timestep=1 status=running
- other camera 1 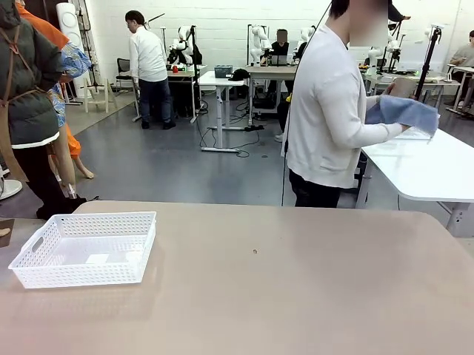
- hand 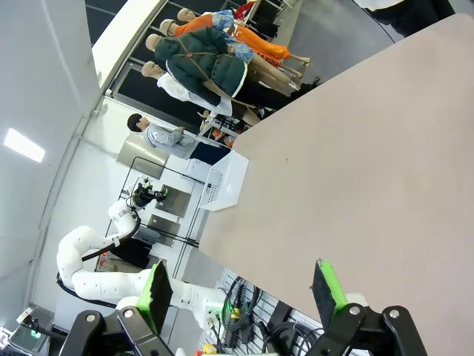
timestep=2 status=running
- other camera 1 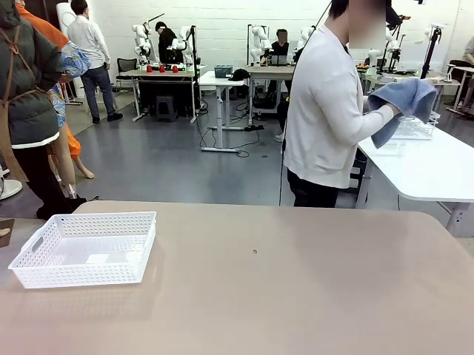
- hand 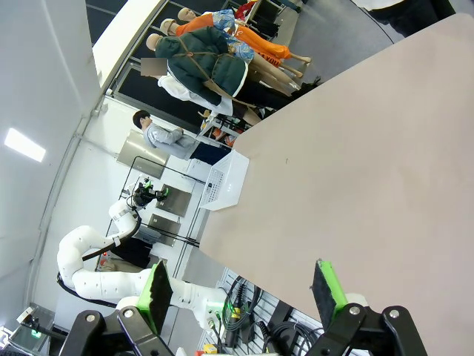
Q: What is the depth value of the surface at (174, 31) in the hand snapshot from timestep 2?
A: 2.09 m or so.
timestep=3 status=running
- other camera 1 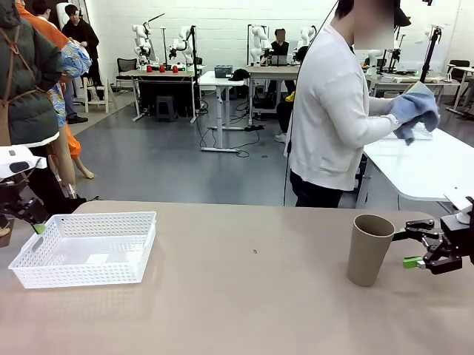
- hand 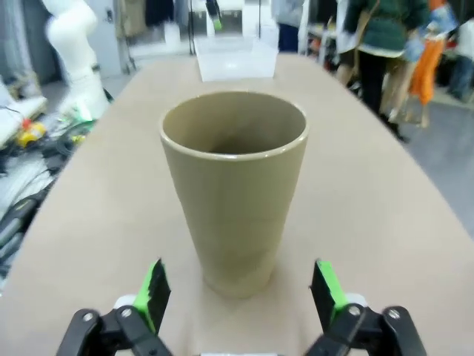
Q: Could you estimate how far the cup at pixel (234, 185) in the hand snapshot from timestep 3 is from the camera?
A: 0.13 m, roughly.
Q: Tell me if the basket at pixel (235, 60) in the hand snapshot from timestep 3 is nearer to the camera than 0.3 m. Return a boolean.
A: false
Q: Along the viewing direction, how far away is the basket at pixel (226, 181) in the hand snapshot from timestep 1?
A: About 0.99 m from the camera.
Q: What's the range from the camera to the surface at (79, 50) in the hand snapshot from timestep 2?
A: It's 2.28 m away.
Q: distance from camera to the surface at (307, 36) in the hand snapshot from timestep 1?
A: 3.35 m, roughly.
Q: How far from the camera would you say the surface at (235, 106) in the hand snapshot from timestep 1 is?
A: 2.59 m, roughly.
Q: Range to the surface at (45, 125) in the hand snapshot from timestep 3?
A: The depth is 0.81 m.
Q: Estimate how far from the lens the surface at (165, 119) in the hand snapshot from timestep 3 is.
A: 0.15 m.
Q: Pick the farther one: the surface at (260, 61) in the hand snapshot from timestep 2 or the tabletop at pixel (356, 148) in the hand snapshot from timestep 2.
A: The surface at (260, 61) in the hand snapshot from timestep 2 is farther.
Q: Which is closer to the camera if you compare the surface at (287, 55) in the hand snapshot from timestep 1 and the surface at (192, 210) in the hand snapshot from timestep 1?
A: The surface at (287, 55) in the hand snapshot from timestep 1 is the nearer one.
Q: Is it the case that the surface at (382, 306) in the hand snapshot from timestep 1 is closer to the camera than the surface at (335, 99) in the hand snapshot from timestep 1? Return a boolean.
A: true
